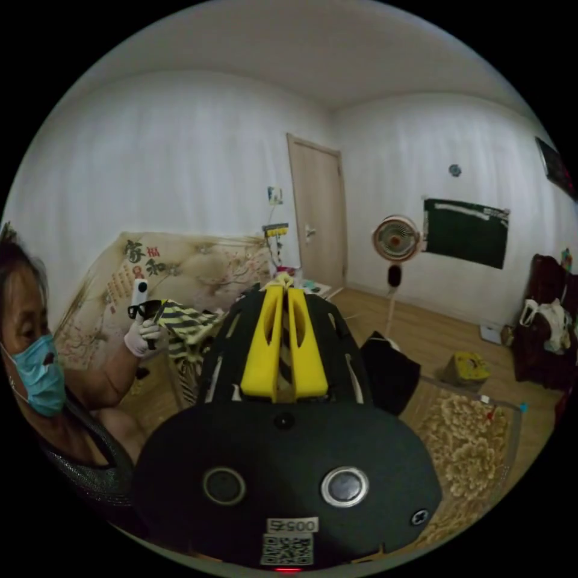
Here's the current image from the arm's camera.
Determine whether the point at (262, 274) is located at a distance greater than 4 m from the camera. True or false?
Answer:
False
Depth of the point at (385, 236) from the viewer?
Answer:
1.28 m
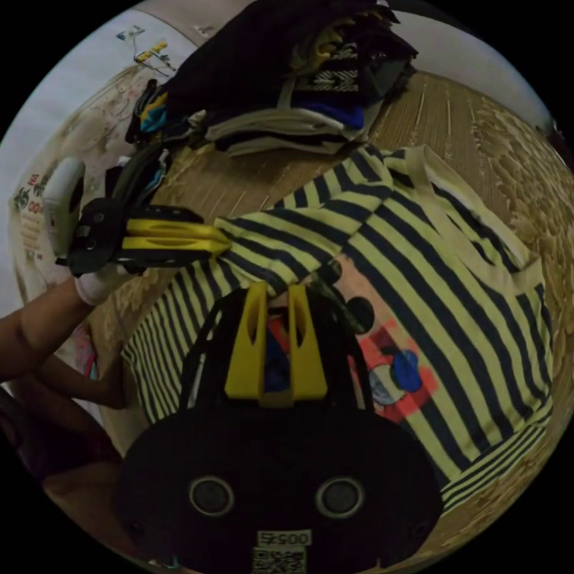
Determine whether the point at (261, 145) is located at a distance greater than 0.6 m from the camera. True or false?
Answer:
False
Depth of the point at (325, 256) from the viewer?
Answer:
0.26 m
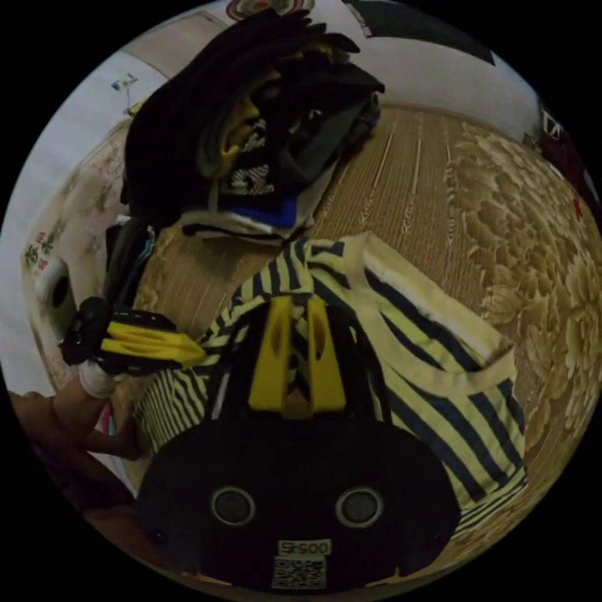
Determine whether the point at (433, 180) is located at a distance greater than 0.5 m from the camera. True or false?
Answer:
False
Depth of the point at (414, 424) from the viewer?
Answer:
0.18 m
